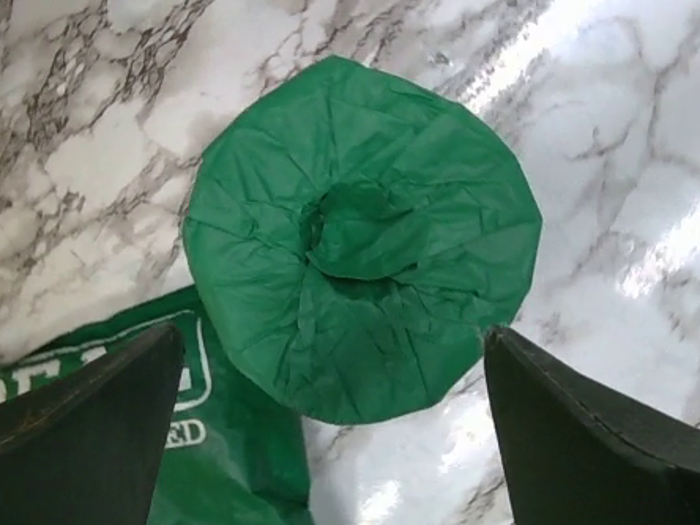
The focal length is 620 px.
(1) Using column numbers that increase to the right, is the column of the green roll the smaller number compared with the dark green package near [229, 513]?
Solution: no
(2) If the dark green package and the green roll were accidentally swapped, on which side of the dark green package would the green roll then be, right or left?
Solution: left
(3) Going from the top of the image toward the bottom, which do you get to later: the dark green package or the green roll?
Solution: the dark green package
